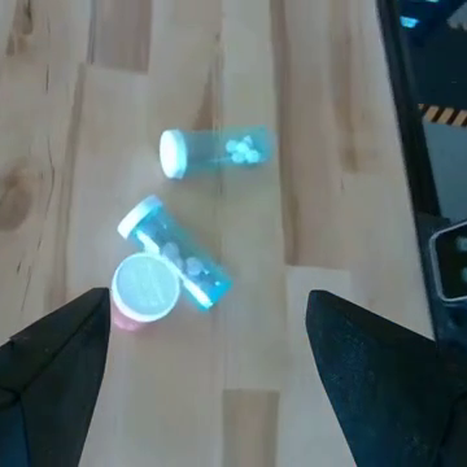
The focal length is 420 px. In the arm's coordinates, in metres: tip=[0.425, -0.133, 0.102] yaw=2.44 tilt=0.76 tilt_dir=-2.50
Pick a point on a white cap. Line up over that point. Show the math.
White cap: pixel (145, 280)
Going straight down, the gripper lands at: (154, 357)
Error right in the image: about -0.013 m
Error up in the image: about 0.023 m
Image right, in the arm's axes = (cos(yaw), sin(yaw)) = (cos(2.44), sin(2.44)) = (-0.764, 0.645)
Image up, in the arm's axes = (-sin(yaw), cos(yaw)) = (-0.645, -0.764)
Move = error right * image right + error up * image up = -0.013 * (-0.764, 0.645) + 0.023 * (-0.645, -0.764) = (-0.005, -0.026) m
Goal = tip + move = (0.425, -0.133) + (-0.005, -0.026) = (0.420, -0.159) m
Length of the move = sqrt((-0.005)^2 + (-0.026)^2) = 0.026 m
Lined up already (within 0.02 m)? 0.026 >= 0.02, so no
